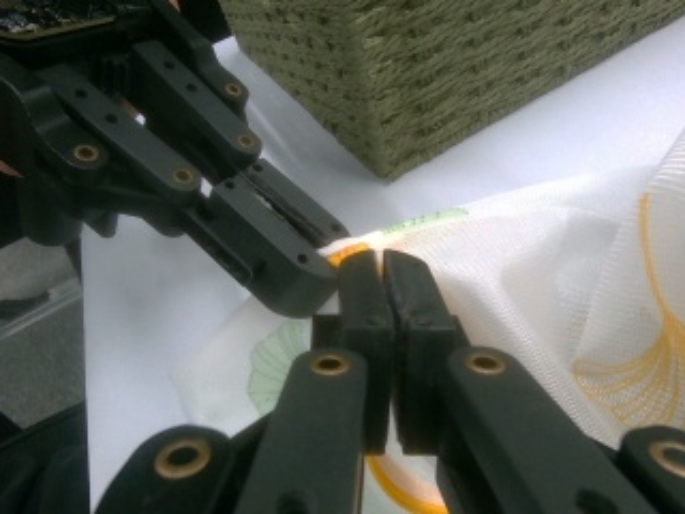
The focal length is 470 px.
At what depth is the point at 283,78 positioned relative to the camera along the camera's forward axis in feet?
1.009

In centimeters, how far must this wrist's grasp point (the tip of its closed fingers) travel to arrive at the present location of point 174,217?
5.6

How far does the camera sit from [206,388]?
0.182 meters

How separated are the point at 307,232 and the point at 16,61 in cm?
8.6

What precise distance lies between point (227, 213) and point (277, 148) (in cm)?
17.0

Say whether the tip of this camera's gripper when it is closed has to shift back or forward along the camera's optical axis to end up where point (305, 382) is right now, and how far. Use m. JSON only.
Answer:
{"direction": "back", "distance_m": 0.047}

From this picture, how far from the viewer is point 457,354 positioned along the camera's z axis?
72 millimetres

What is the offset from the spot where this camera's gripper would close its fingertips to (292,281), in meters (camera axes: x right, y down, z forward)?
(-0.020, 0.000, 0.008)

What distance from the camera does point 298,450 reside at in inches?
2.08

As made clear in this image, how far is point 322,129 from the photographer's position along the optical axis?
282 mm

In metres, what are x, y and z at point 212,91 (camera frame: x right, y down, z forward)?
(-0.040, -0.052, 0.143)

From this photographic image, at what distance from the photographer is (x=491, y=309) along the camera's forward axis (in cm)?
9.6

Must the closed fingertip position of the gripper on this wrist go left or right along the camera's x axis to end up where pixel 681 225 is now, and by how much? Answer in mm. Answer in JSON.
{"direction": "right", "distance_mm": 66}

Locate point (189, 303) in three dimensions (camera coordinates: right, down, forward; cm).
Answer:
(-7.1, 2.1, 21.6)

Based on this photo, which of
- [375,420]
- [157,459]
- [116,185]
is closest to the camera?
[157,459]

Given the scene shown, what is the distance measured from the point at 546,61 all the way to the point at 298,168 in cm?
13.8

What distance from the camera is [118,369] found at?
200 mm

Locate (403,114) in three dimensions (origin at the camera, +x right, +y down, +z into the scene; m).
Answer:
(0.027, -0.064, 0.211)

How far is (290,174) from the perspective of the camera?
261mm

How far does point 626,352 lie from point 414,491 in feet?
0.189

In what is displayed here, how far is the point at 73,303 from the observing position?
1.230 m

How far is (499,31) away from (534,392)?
0.192 meters

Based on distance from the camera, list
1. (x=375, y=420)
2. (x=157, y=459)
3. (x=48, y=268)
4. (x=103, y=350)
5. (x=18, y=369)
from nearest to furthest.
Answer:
(x=157, y=459) → (x=375, y=420) → (x=103, y=350) → (x=18, y=369) → (x=48, y=268)

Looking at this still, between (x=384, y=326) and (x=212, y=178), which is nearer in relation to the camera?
(x=384, y=326)

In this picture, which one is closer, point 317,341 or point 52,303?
point 317,341

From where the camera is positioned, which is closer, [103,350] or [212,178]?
[212,178]
